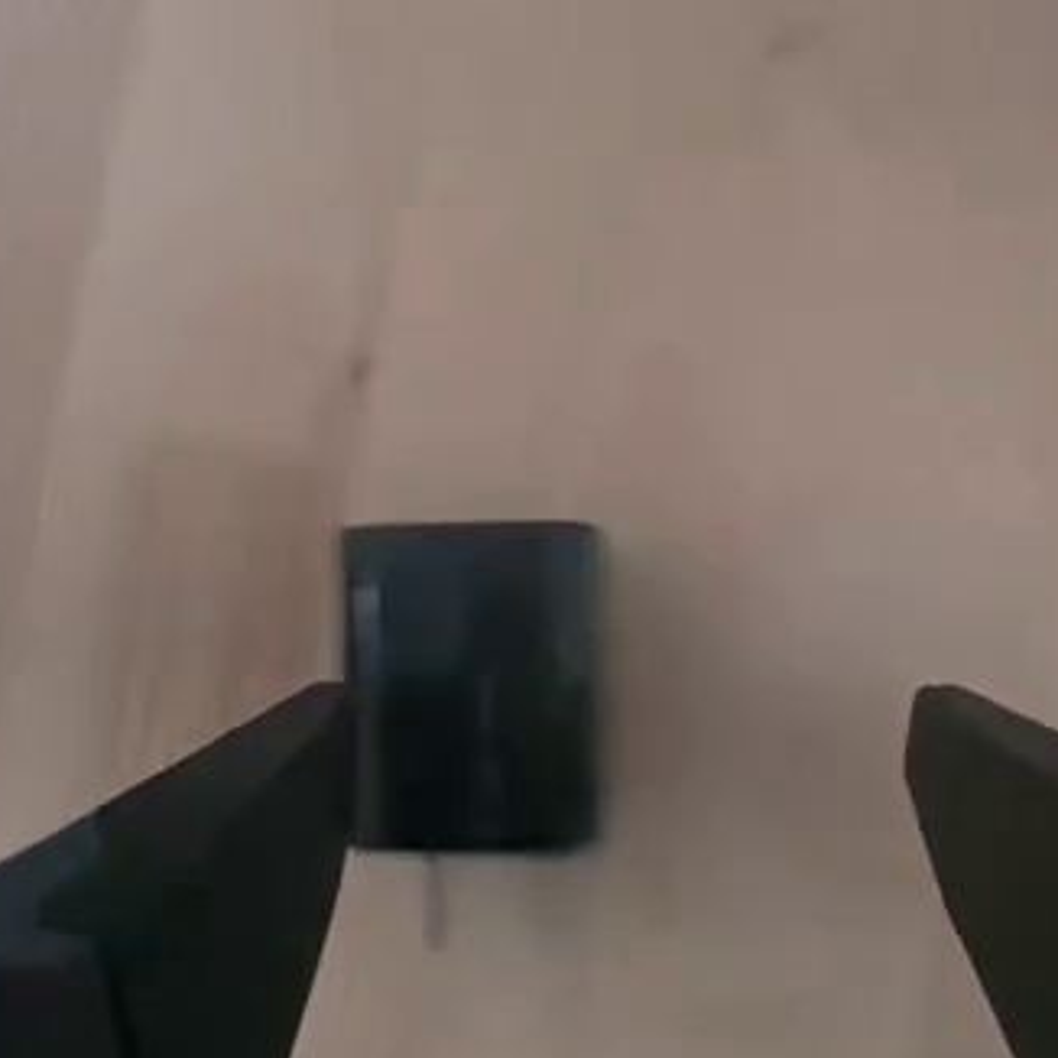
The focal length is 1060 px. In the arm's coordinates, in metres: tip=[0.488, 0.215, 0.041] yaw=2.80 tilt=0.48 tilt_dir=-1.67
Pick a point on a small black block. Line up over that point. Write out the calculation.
Small black block: at (475, 686)
Spot straight below the gripper: (633, 742)
Gap right in the image ≈ -0.017 m
Gap up in the image ≈ 0.008 m
Image right, in the arm's axes = (cos(yaw), sin(yaw)) = (cos(2.80), sin(2.80)) = (-0.942, 0.335)
Image up, in the arm's axes = (-sin(yaw), cos(yaw)) = (-0.335, -0.942)
Move = gap right · image right + gap up · image up = -0.017 · (-0.942, 0.335) + 0.008 · (-0.335, -0.942) = (0.013, -0.013) m
Target = tip + move = (0.488, 0.215) + (0.013, -0.013) = (0.501, 0.202) m
Length of the move = √(0.013² + (-0.013)²) = 0.018 m
Lined up already (within 0.02 m)? 0.018 < 0.02, so yes
